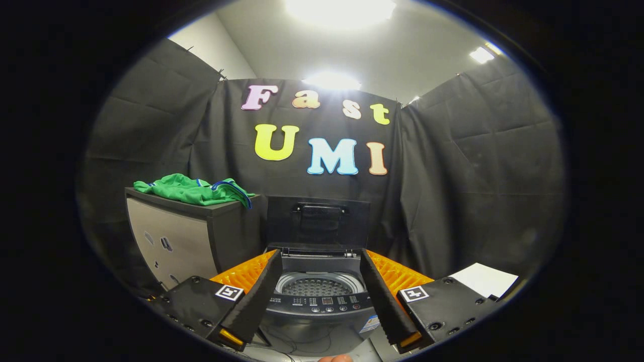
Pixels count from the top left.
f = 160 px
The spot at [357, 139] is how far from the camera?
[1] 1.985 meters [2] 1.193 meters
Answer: 2
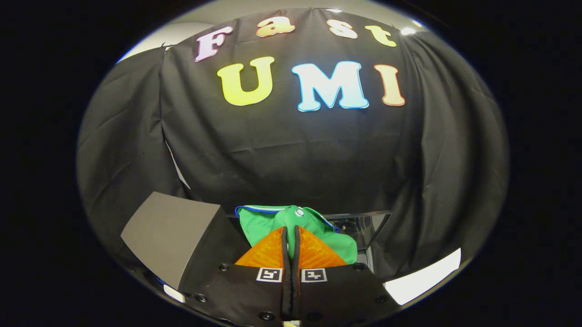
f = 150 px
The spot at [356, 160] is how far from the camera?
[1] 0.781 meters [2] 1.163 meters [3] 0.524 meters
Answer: 1
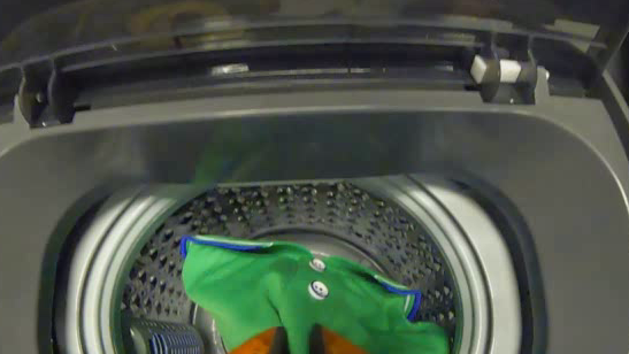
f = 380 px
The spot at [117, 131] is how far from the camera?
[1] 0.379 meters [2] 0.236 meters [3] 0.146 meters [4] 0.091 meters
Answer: 3
